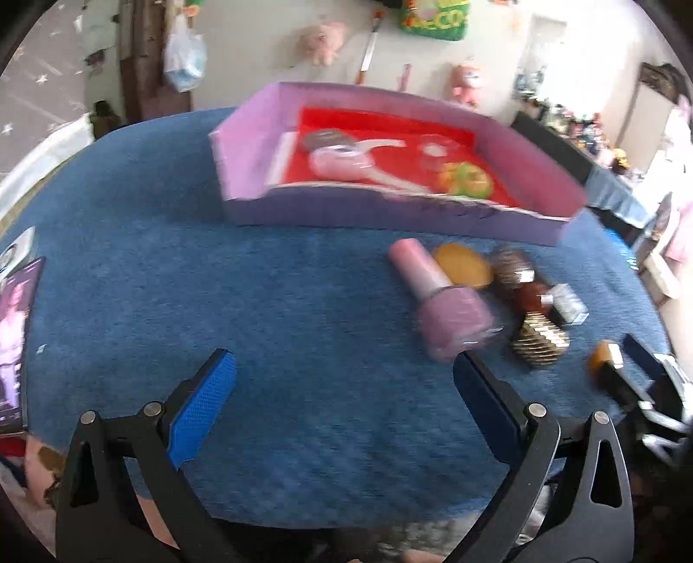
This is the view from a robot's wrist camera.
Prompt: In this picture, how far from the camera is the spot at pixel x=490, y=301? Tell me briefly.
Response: Somewhere near 0.155 m.

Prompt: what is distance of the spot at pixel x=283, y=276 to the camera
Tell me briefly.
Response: Roughly 0.151 m.

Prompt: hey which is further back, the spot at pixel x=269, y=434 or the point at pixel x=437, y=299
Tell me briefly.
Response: My answer is the point at pixel x=437, y=299.

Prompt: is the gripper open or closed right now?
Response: The gripper is open, with its two jaws spread well apart.

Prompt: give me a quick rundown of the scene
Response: A round table with a blue cloth holds a shallow purple box with a red lining and a few items in it. In front of the box is a cluster of small objects, including a pink bottle-like item and some shiny metallic pieces. Black gripper jaws reach in from the bottom, and the room behind has a pale wall with toys on it and a cluttered side surface.

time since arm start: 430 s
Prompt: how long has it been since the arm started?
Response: It has been 430 s since the arm started.

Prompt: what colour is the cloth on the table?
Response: Denim-like blue

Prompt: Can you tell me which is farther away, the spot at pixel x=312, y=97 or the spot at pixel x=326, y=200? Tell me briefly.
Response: The spot at pixel x=312, y=97 is more distant.

